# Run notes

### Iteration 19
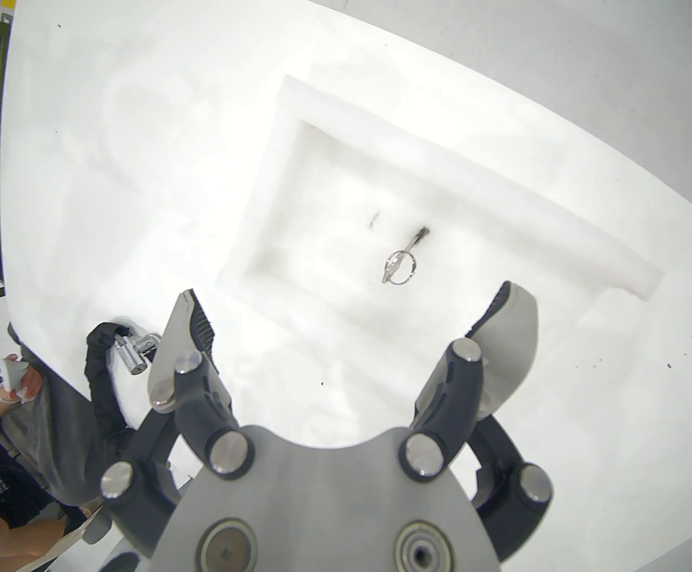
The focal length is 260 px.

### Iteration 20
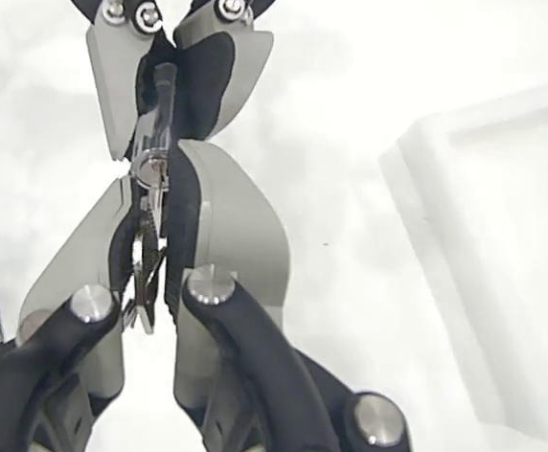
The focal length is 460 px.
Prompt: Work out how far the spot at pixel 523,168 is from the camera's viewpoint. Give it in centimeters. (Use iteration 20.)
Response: Approximately 43.2 cm

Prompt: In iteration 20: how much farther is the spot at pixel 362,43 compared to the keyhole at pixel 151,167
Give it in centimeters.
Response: Approximately 32.8 cm

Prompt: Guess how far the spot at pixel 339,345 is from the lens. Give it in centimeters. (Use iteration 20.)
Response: Approximately 41.3 cm

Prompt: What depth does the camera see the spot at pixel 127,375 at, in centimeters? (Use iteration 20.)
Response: Approximately 39.5 cm

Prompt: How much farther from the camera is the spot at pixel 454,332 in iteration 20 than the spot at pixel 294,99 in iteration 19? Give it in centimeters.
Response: 22.6 cm

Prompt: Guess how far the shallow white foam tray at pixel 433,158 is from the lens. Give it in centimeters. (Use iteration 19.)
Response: Approximately 16.0 cm

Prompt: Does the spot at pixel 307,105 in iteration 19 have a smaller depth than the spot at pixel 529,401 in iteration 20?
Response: Yep

